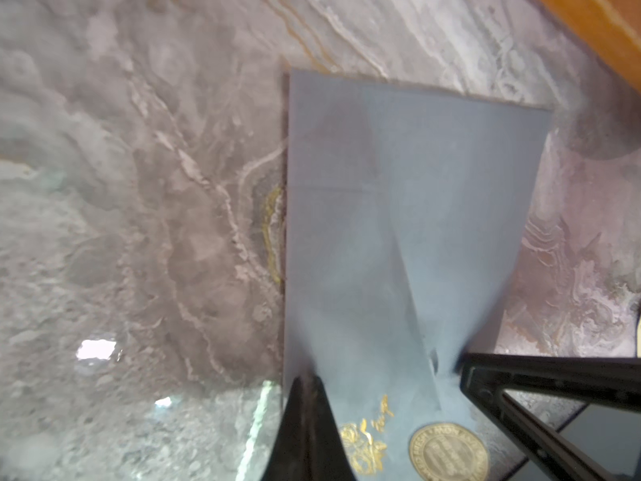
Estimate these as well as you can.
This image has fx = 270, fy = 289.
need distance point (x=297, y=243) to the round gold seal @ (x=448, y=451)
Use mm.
144 mm.
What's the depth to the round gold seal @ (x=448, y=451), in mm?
150 mm.
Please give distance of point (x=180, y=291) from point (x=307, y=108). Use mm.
63 mm.
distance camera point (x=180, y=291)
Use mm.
78 mm.
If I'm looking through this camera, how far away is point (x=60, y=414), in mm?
74 mm.
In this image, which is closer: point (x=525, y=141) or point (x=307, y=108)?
Point (x=307, y=108).
